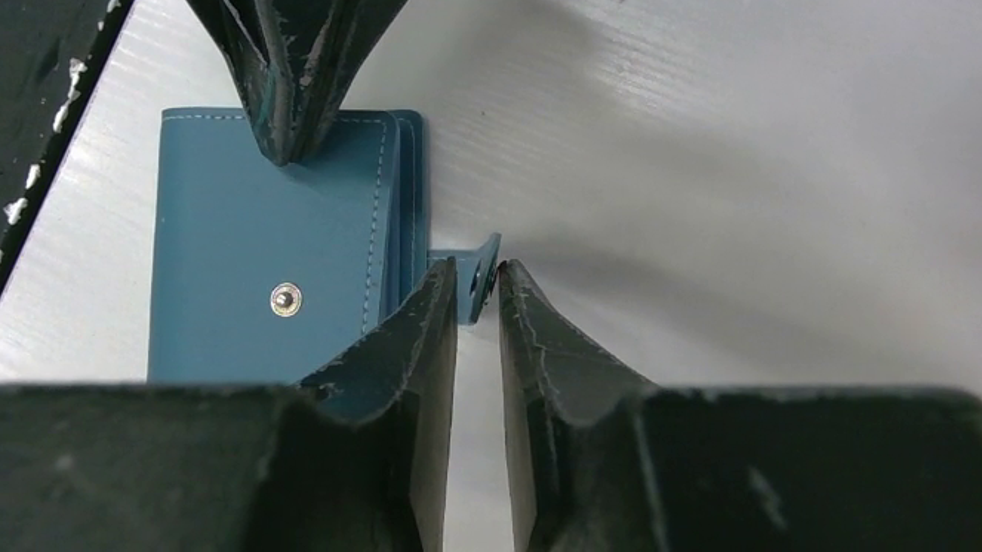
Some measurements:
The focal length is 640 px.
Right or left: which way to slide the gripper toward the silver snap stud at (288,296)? Going by the photo, left.
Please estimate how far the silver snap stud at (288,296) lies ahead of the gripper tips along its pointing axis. About 0.006m along the axis.
